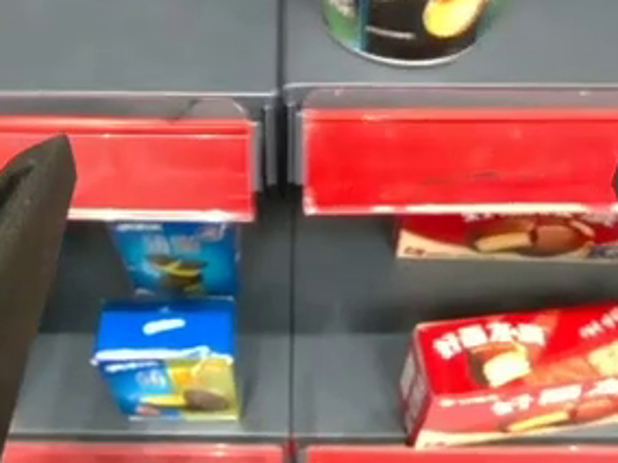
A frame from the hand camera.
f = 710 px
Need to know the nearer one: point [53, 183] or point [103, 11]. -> Point [53, 183].
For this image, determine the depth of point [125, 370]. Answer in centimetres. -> Approx. 49.0 centimeters.
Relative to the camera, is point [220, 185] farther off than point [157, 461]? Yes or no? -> No.
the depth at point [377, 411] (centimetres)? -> Approx. 57.7 centimeters.
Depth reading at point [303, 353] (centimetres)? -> Approx. 60.3 centimeters.
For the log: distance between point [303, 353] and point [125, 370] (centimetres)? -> Approx. 16.6 centimeters.
